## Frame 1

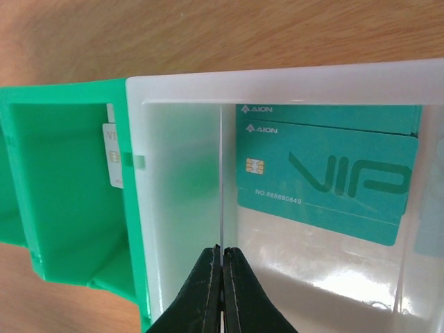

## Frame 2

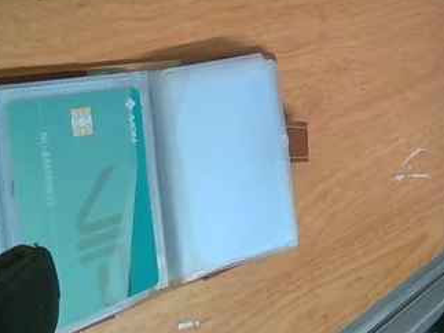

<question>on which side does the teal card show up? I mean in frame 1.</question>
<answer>right</answer>
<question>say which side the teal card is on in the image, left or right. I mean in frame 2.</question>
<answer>left</answer>
